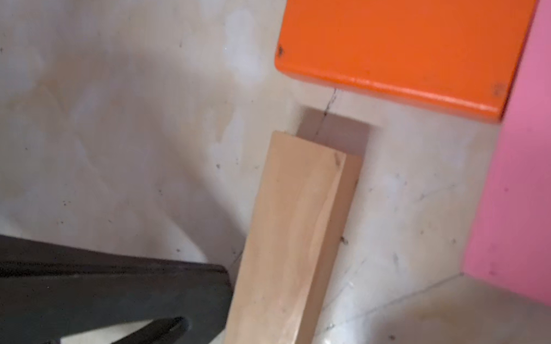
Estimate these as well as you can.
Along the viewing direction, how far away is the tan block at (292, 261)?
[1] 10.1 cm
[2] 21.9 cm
1
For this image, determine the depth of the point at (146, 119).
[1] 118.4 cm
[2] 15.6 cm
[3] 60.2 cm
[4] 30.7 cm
2
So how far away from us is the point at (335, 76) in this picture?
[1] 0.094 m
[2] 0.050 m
1
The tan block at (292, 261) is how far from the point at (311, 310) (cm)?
1.6 cm
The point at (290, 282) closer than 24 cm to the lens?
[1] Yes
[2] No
1
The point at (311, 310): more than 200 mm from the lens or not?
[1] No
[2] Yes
1
